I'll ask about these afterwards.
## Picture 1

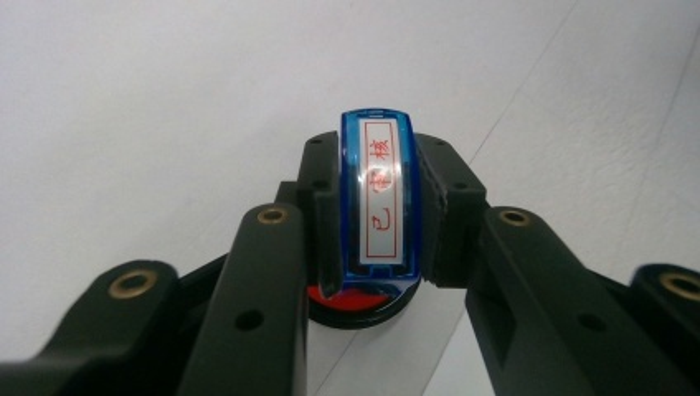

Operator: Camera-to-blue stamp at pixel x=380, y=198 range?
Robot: approximately 0.10 m
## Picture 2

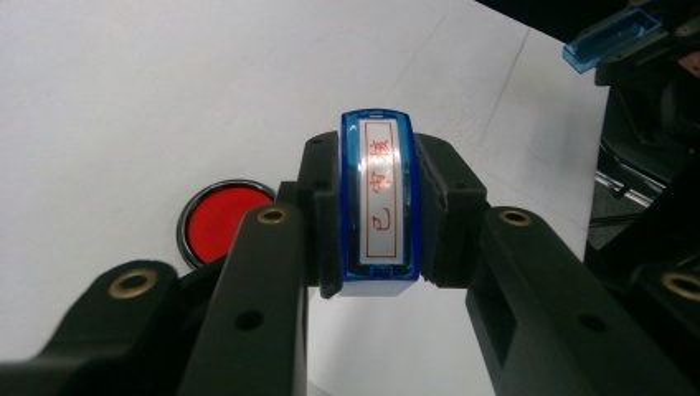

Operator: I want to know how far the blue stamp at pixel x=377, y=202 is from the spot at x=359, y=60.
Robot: approximately 0.27 m
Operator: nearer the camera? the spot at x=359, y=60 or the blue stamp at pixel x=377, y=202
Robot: the blue stamp at pixel x=377, y=202
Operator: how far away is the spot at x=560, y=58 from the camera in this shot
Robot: approximately 0.41 m
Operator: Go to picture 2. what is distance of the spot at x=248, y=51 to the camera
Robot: approximately 0.31 m
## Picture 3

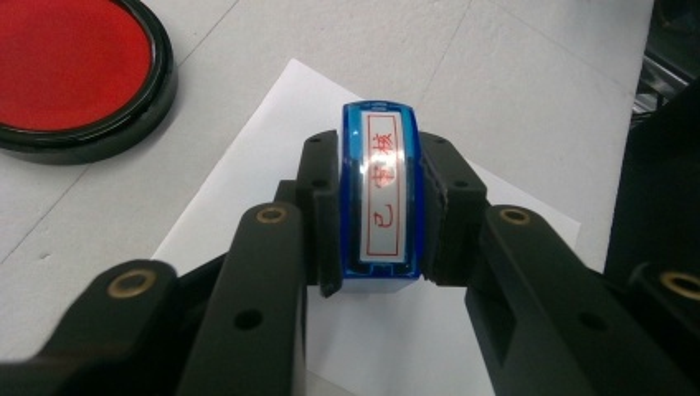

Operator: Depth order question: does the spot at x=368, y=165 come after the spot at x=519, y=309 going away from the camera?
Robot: yep
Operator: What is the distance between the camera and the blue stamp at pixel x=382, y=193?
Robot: approximately 0.10 m
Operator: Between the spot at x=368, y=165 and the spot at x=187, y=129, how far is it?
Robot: approximately 0.08 m
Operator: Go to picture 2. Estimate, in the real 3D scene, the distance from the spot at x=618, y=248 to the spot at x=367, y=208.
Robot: approximately 0.45 m
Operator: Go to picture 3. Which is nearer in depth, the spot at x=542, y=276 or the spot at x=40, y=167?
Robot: the spot at x=542, y=276
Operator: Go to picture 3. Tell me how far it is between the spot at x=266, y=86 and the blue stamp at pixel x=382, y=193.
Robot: approximately 0.08 m
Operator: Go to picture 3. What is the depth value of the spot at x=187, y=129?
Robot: approximately 0.13 m
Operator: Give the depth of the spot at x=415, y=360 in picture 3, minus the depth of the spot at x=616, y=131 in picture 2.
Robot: -0.60 m
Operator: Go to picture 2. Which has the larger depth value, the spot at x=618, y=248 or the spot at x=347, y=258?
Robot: the spot at x=618, y=248
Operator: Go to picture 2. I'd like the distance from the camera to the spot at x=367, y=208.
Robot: approximately 0.10 m
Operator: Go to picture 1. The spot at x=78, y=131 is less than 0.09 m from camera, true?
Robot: nope
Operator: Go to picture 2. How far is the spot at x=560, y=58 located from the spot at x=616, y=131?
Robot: approximately 0.44 m
